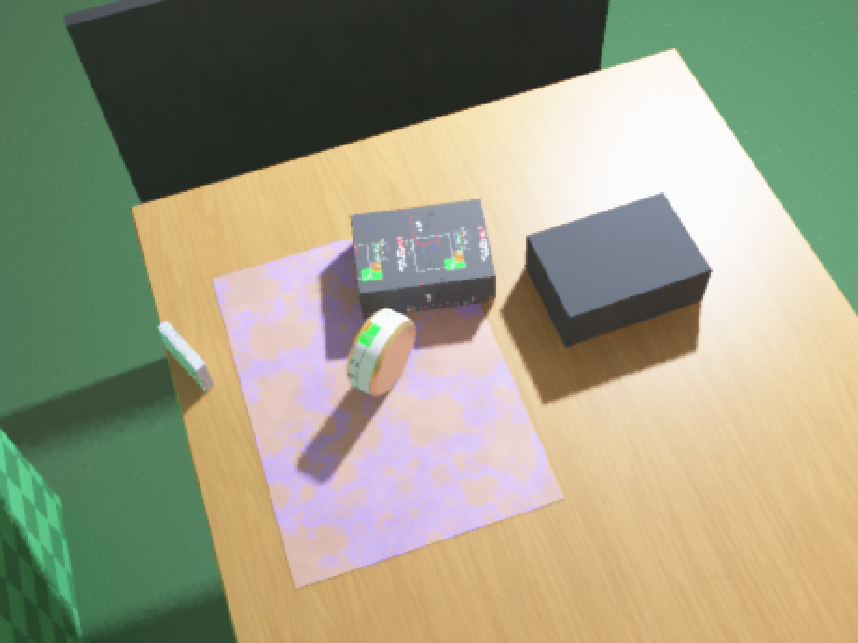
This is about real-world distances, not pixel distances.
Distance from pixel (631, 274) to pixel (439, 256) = 20.0 cm
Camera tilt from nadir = 31 deg
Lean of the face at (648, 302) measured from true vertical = 0 deg
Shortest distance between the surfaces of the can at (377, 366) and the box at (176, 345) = 14.3 cm
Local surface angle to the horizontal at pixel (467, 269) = 1 deg
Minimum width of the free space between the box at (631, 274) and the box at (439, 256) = 3.9 cm
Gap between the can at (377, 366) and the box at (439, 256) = 2.7 cm
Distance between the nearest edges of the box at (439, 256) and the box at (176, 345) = 17.1 cm
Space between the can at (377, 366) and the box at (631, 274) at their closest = 14.6 cm
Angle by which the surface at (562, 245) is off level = 0 deg
